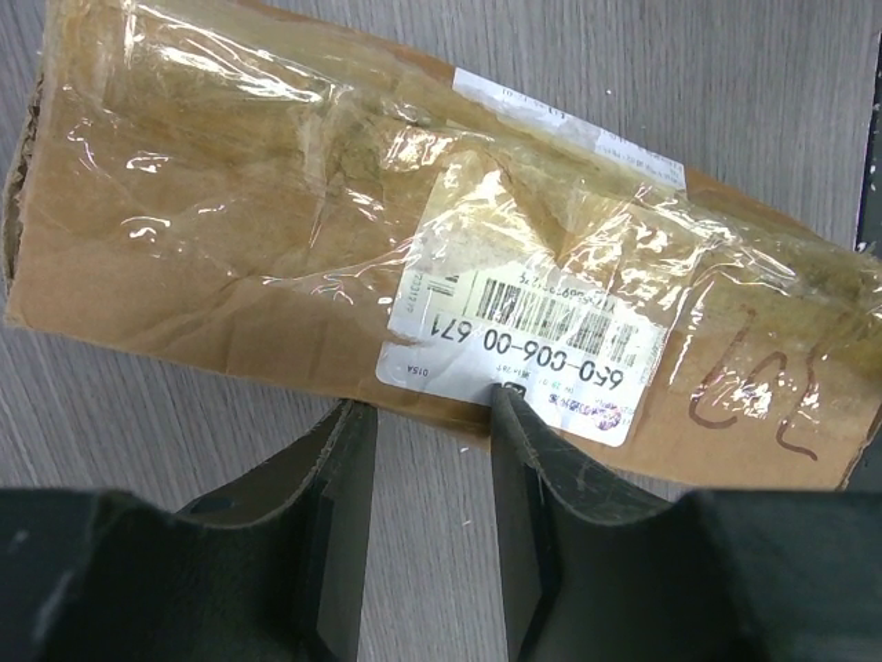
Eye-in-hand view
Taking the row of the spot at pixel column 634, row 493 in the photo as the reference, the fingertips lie above it.
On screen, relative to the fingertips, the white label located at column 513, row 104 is higher.
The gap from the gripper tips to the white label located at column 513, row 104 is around 0.08m.
